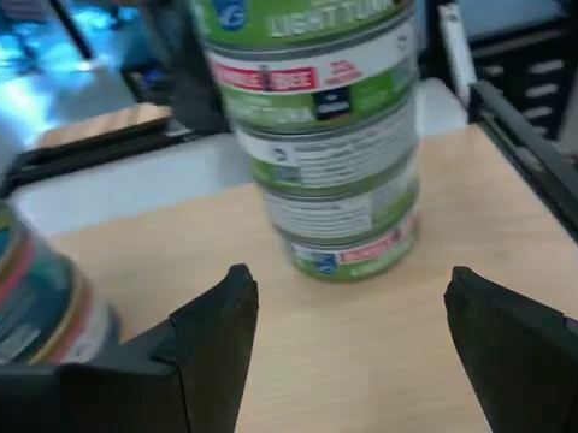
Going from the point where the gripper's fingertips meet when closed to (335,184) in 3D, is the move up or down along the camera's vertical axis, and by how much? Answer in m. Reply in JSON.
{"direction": "up", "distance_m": 0.034}

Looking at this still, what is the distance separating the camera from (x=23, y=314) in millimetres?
172

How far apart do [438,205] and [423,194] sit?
1.4 centimetres

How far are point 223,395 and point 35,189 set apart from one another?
728 mm

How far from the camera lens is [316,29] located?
12.0 cm

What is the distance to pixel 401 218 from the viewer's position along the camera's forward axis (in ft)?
0.634

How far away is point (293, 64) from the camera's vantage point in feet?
0.420

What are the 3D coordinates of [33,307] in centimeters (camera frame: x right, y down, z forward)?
(-11.2, 4.0, 17.6)

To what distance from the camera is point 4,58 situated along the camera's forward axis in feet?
13.986

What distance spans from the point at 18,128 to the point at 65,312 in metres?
3.674

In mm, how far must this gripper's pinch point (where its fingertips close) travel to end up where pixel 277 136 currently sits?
70

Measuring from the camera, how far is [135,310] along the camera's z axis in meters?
0.237

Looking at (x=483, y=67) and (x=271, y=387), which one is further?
(x=483, y=67)

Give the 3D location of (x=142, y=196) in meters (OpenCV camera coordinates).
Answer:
(-0.214, -0.029, 0.587)

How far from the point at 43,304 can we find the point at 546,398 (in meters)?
0.194

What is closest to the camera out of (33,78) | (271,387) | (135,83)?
(271,387)

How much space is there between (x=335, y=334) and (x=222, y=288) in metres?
0.117

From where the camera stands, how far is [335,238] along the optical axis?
187mm

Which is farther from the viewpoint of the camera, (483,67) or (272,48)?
(483,67)

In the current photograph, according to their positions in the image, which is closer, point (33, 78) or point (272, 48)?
point (272, 48)

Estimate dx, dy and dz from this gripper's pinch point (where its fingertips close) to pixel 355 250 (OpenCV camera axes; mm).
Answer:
(16, -3, 85)

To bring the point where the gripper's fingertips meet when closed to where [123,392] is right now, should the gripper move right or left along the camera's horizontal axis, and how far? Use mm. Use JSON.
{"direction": "left", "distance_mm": 37}

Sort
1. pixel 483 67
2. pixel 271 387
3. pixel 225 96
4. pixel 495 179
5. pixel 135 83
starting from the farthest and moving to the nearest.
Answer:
1. pixel 135 83
2. pixel 483 67
3. pixel 495 179
4. pixel 271 387
5. pixel 225 96

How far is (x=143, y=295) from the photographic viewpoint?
244mm

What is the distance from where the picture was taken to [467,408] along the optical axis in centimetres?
15.4

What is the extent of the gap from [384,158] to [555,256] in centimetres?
11.1

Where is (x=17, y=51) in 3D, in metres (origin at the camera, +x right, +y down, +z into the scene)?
(-2.793, -1.707, 4.191)
